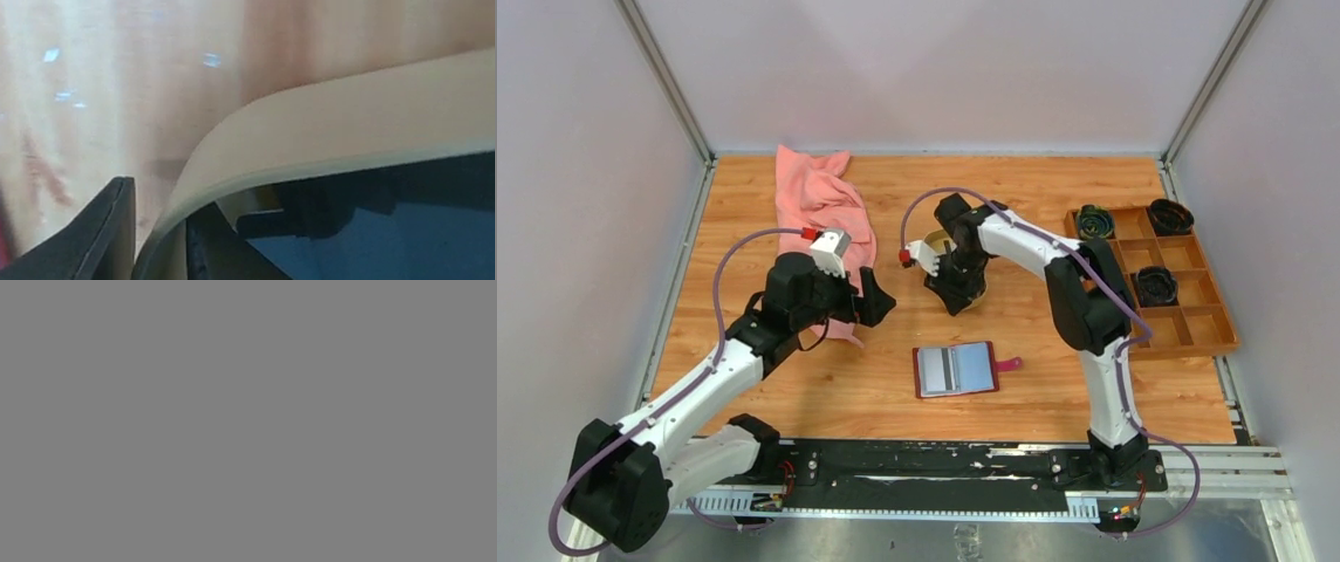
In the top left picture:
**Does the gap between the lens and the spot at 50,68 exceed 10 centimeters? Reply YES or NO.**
YES.

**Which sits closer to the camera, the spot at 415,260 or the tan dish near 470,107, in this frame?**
The tan dish near 470,107 is closer to the camera.

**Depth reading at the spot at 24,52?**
It's roughly 15 centimeters from the lens.

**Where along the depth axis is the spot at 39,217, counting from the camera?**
Maybe 17 centimeters.

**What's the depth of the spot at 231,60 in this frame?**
14 centimeters from the camera.

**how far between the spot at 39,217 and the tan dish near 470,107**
~12 centimeters

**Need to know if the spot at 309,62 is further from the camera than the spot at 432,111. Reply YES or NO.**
YES.

